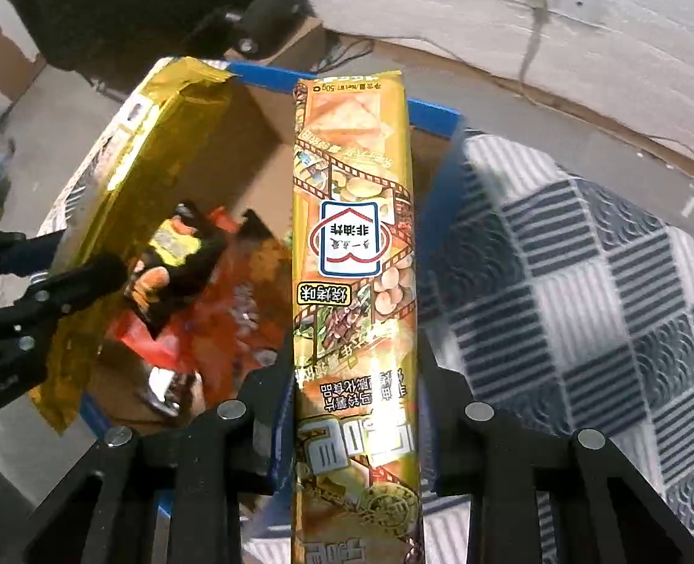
Input: Determine whether the surface at column 69, row 310 is positioned at a distance of less than 20 cm from the camera.
Output: yep
Input: Tell me how far it is between the surface at column 207, row 341 and the surface at column 125, row 235. A rough figure will do.
Output: 9 cm
Input: In this picture, how far from the camera is the surface at column 125, row 235? A rough figure will do.
Output: 16 cm
